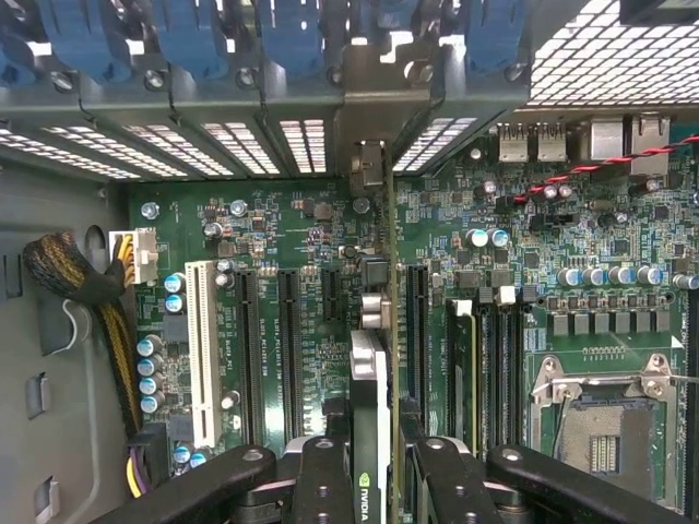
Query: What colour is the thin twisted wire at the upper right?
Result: Red and black
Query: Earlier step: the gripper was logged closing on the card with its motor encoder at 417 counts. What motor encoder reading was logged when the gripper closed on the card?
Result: 417 counts
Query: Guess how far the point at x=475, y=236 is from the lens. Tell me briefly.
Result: I'd estimate 0.204 m.
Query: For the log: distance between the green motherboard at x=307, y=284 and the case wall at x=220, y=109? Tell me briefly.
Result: It comes to 0.117 m.
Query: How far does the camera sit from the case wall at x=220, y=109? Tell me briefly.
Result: Close to 0.101 m.
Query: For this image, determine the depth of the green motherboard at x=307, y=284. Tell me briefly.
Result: Depth: 0.208 m.
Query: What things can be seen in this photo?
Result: Green circuit board, expansion slots, capacitors, CPU socket, cables, metal case, black gripper, graphics card
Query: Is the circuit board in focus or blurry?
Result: The circuit board is mostly in sharp focus, with its small components clearly visible.
